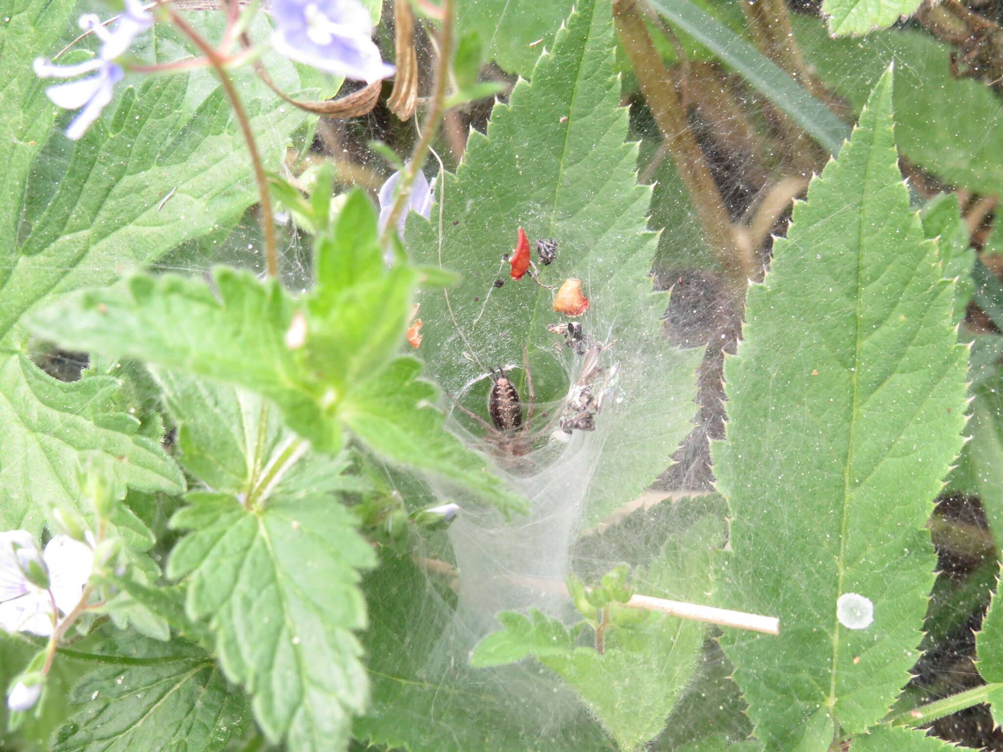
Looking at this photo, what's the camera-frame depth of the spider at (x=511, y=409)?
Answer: Around 15.5cm
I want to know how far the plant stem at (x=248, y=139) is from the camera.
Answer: Around 10.0cm
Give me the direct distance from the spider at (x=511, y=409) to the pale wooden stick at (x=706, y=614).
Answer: Around 4.1cm
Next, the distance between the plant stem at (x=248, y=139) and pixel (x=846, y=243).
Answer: Around 8.0cm
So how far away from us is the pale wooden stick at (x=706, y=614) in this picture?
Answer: Around 13.5cm
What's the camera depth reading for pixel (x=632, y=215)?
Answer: Around 15.0cm
